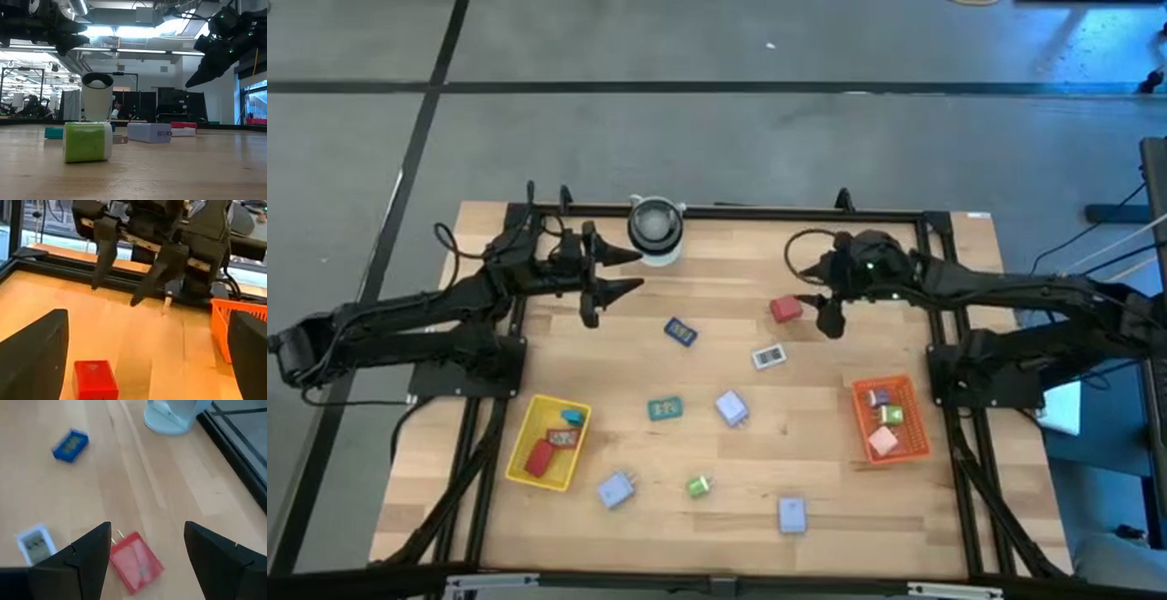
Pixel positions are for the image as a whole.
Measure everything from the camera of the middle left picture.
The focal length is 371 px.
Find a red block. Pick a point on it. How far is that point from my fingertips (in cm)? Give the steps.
Where the fingertips would meet: pixel (147, 325), depth ≈ 11.0 cm
Red block: pixel (95, 383), depth ≈ 43.3 cm
Ahead = object depth - fingertip depth = 43.3 - 11.0 = 32.3 cm
Right of the fingertips ≈ -3.1 cm
Down from the fingertips ≈ 12.4 cm
Straight-line distance = √(ahead² + right² + down²) = √(32.3² + (-3.1)² + 12.4²) = 34.7 cm
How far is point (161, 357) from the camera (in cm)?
55.4
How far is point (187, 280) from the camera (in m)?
0.74
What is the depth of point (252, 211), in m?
1.38
